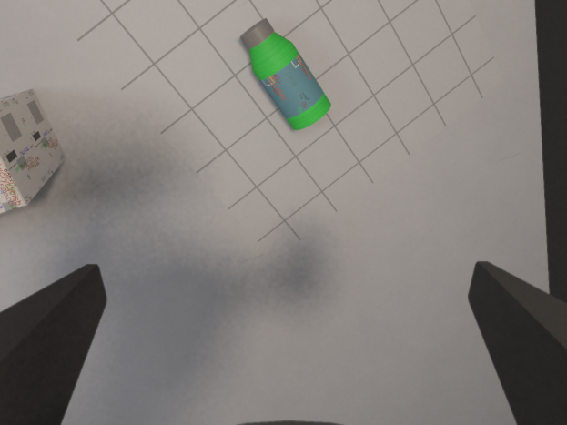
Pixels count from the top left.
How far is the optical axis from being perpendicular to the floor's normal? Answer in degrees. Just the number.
63

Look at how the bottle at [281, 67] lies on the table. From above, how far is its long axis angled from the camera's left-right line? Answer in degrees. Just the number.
55

